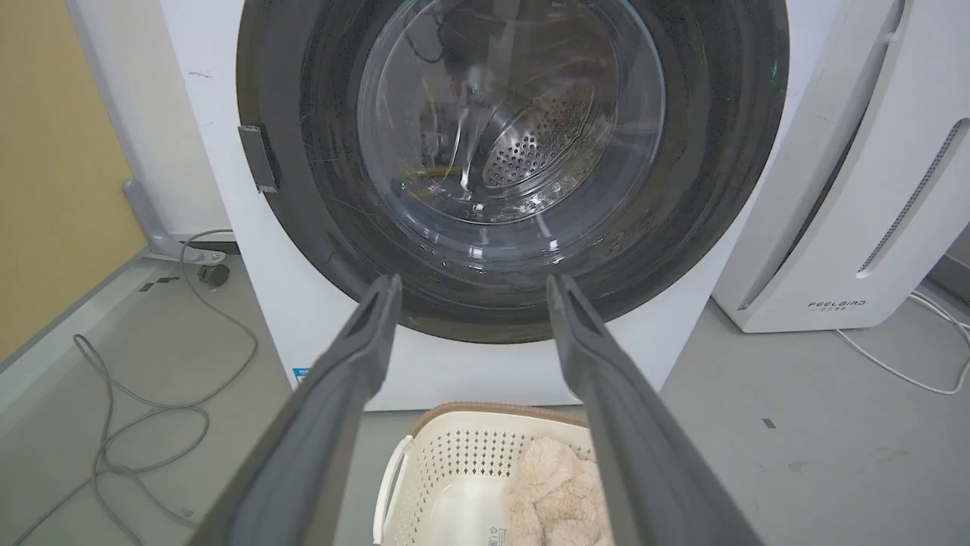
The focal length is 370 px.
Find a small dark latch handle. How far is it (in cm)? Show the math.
Location: (259, 156)
Endpoints: (250, 125), (267, 193)
Size in pixels = sqrt((267 - 250)**2 + (193 - 125)**2) = 70 px
Physical size ~ 6.2 cm
Distance = focal length * physical size / size in pixels = 370 * 6.2 / 70 = 32.8 cm
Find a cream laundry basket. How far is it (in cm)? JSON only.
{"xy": [454, 448], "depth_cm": 52.4}
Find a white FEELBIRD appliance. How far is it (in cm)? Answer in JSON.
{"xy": [857, 189], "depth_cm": 59.9}
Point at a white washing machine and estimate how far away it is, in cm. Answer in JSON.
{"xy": [454, 371], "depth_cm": 57.1}
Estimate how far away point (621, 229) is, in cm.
42.7
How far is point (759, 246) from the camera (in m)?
0.769
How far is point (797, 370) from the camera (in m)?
0.754
